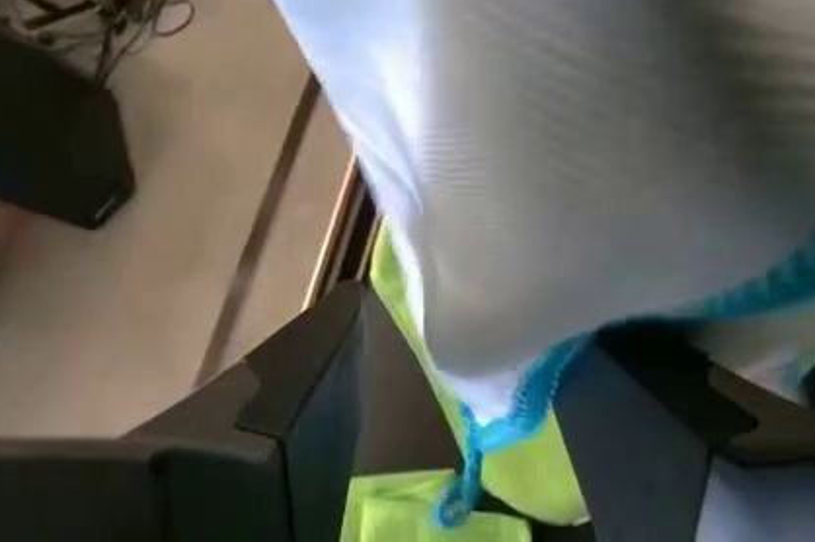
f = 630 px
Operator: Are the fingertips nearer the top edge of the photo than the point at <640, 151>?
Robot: no
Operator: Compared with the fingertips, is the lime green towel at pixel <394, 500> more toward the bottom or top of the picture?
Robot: bottom
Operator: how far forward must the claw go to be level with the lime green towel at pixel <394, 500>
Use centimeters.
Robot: 17.7
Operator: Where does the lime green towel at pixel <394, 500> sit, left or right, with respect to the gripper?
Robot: left
